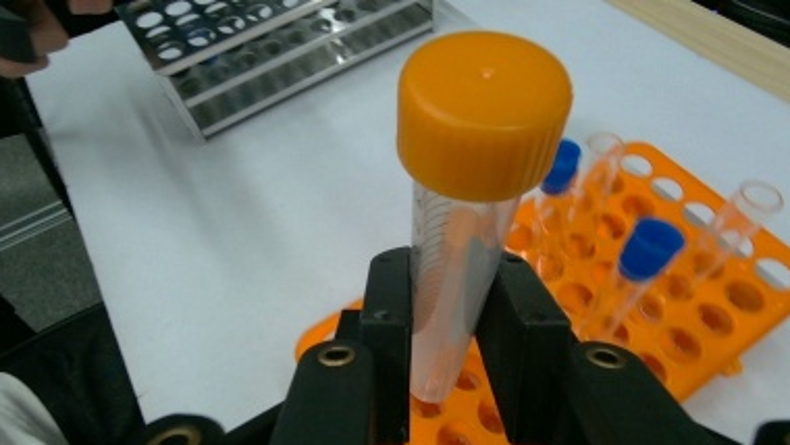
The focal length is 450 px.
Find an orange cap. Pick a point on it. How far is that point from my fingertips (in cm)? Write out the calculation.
Where the fingertips would meet: pixel (434, 275), depth ≈ 11.2 cm
Orange cap: pixel (485, 98), depth ≈ 4.6 cm
Forward = object depth - fingertip depth = 4.6 - 11.2 = -6.6 cm
Right of the fingertips ≈ 0.0 cm
Down from the fingertips ≈ -2.2 cm
Straight-line distance = √(forward² + right² + down²) = √((-6.6)² + 0.0² + (-2.2)²) = 7.0 cm
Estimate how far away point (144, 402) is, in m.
0.26
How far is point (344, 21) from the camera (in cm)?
37.4
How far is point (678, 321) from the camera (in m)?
0.22
